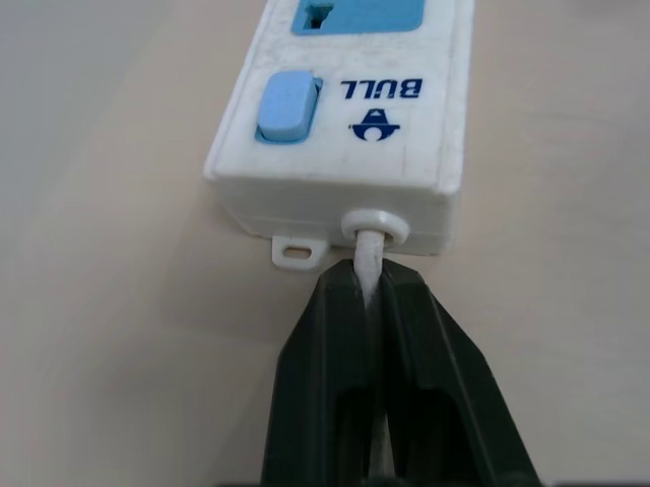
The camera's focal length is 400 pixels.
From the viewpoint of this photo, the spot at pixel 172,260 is 12.2 centimeters away.
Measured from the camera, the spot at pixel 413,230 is 9.8 centimeters away.
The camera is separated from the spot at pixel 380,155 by 8.7 centimeters.
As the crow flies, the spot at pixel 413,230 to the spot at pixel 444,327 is 3.4 centimeters.
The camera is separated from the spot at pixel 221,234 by 12.2 centimeters.
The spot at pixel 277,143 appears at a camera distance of 9.3 centimeters.
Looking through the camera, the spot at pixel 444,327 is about 6.9 centimeters away.
